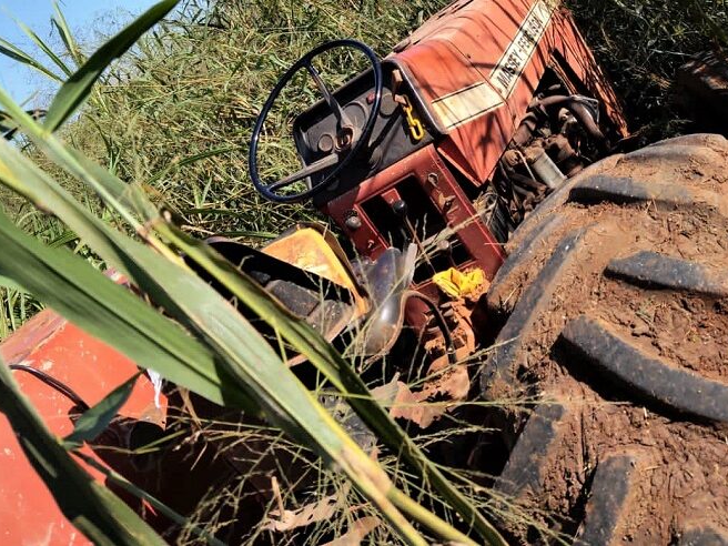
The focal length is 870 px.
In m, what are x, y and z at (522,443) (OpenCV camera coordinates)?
(0.28, 0.30, 1.53)

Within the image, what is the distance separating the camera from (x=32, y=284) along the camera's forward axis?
920 millimetres

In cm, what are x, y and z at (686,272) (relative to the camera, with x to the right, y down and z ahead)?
(58, 0, 156)

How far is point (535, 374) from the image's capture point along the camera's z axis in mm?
1604

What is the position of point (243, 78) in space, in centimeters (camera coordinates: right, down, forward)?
(-73, -118, 528)

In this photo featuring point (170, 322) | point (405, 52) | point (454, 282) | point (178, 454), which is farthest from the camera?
point (405, 52)

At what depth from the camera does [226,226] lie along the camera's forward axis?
15.7ft

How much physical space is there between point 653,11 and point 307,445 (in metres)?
4.05

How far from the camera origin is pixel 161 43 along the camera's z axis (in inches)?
239

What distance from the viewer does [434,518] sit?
1014 millimetres

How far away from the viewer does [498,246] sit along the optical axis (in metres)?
2.75

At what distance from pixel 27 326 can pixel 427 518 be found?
6.35 feet

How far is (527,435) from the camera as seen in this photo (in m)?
1.53

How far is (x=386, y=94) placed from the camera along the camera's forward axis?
2.76 meters

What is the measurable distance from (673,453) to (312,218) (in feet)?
10.7

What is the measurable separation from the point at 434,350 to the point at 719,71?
207 cm

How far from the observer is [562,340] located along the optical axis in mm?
1598

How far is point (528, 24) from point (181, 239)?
128 inches

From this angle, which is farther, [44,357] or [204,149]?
[204,149]

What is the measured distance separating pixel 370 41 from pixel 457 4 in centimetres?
129

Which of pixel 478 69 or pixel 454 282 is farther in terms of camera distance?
pixel 478 69

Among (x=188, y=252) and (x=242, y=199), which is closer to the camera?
(x=188, y=252)

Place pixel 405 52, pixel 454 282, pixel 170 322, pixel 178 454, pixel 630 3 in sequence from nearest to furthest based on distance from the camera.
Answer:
1. pixel 170 322
2. pixel 178 454
3. pixel 454 282
4. pixel 405 52
5. pixel 630 3
